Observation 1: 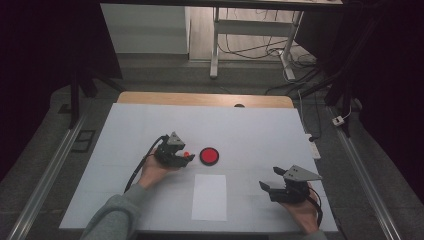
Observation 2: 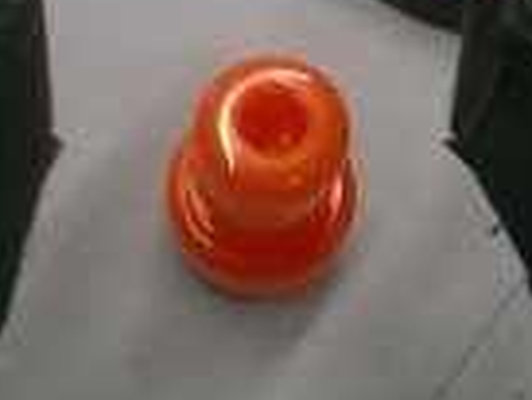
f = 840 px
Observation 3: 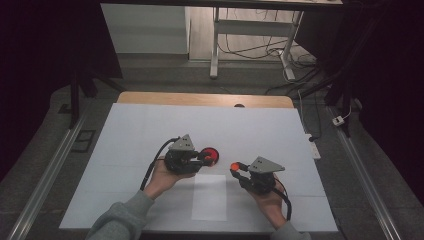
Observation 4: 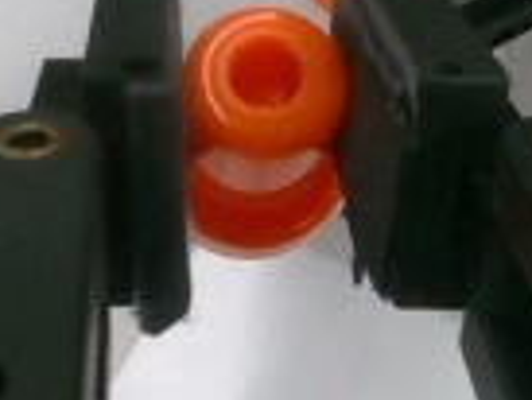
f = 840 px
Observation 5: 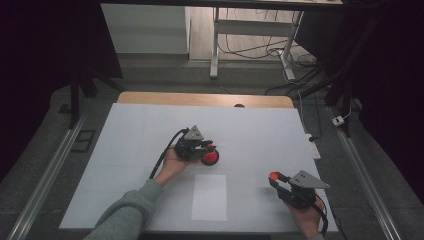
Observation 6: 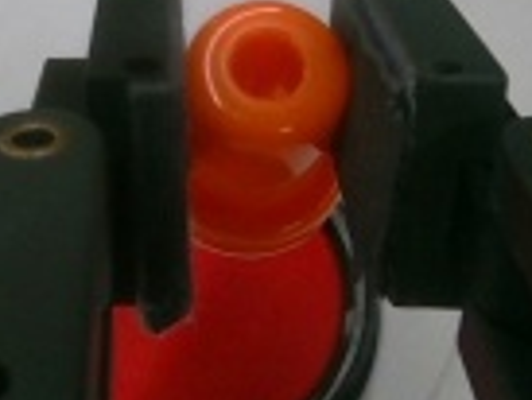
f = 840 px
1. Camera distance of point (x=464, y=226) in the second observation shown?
about 5.1 inches
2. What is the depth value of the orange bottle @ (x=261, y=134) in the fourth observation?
about 4.0 inches
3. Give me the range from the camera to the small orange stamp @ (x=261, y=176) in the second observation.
about 3.6 inches
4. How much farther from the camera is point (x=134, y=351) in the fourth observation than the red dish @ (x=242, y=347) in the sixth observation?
2.4 inches
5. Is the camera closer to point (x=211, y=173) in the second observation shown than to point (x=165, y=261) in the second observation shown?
yes
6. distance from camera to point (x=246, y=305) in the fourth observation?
about 8.6 inches
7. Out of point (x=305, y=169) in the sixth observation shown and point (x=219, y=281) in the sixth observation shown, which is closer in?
point (x=305, y=169) in the sixth observation shown
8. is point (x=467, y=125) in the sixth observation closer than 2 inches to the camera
no
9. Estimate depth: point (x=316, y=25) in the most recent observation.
about 4.1 inches
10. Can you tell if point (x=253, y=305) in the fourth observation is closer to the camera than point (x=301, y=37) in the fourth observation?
no
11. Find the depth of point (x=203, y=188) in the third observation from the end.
about 4.3 inches
